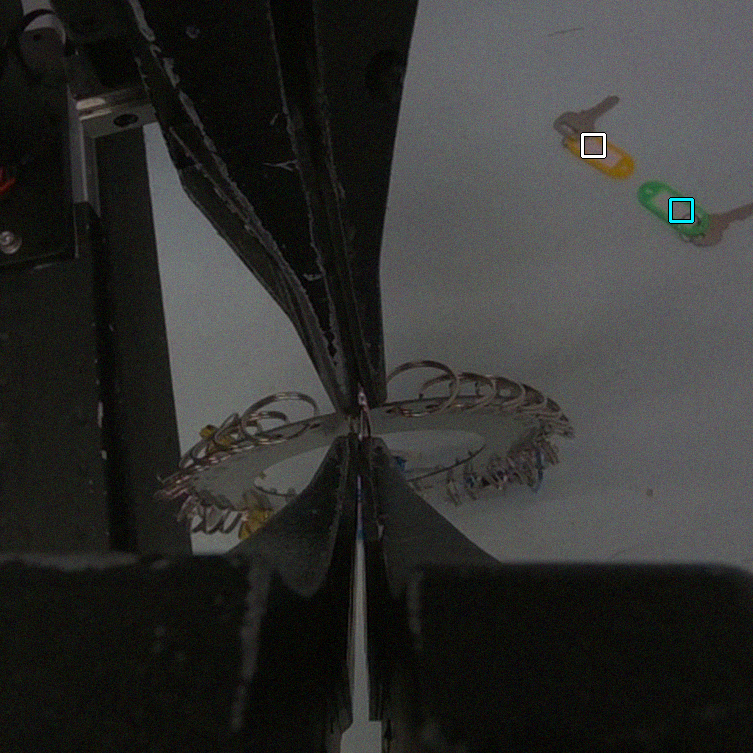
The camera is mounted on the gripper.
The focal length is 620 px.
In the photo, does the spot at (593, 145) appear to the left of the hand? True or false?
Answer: False
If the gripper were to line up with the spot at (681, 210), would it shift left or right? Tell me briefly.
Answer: From what I can see, right.
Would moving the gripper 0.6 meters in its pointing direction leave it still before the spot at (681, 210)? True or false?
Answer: False
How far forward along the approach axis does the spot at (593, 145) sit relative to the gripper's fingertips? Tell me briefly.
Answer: 0.302 meters from the fingertips.
